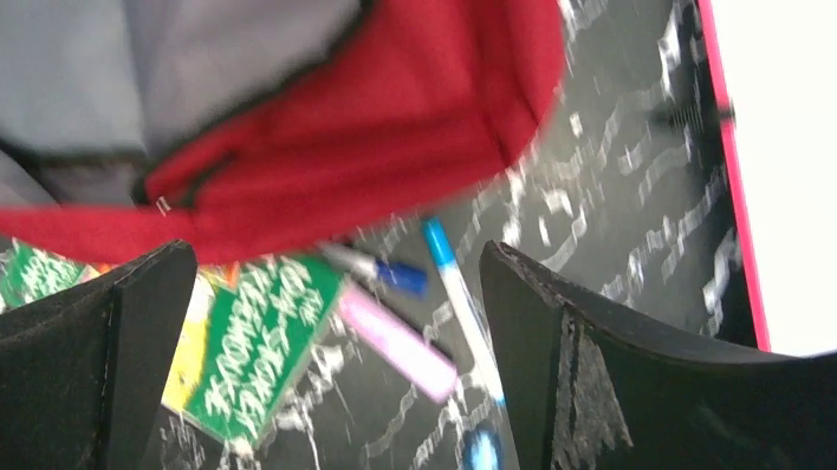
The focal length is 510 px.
If the green book at (261, 340) is tapped gently on its left side as the camera sees it, so it shifts a bit, are the blue pen at (456, 293) and the green book at (261, 340) closer together or further apart afterwards?
closer together
Suppose the frame gets spun around a half turn. Would the green book at (261, 340) then be to the right or left of the pink marker at (397, 340)?
right
